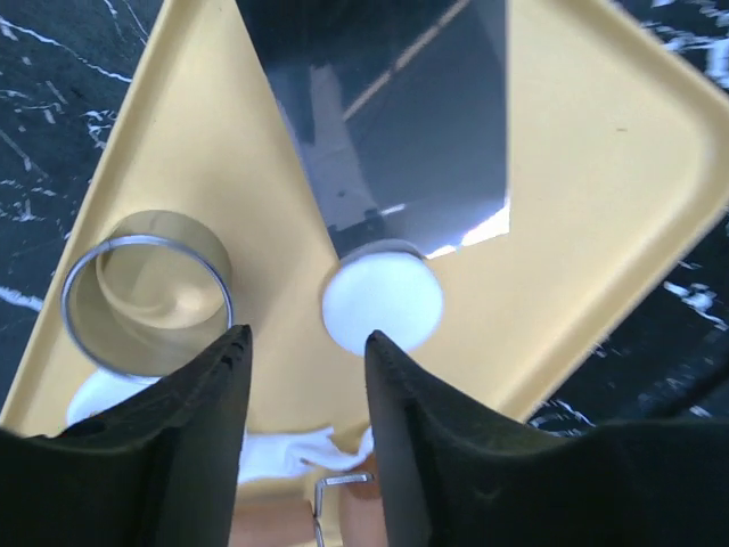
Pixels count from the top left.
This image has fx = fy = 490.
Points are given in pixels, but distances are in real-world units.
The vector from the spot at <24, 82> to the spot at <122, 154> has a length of 4.0 centimetres.
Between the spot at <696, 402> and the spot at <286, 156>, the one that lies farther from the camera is the spot at <696, 402>.
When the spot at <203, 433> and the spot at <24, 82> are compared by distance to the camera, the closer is the spot at <203, 433>.
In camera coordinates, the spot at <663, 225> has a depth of 22.8 centimetres.
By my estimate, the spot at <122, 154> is 17.8 centimetres from the camera.
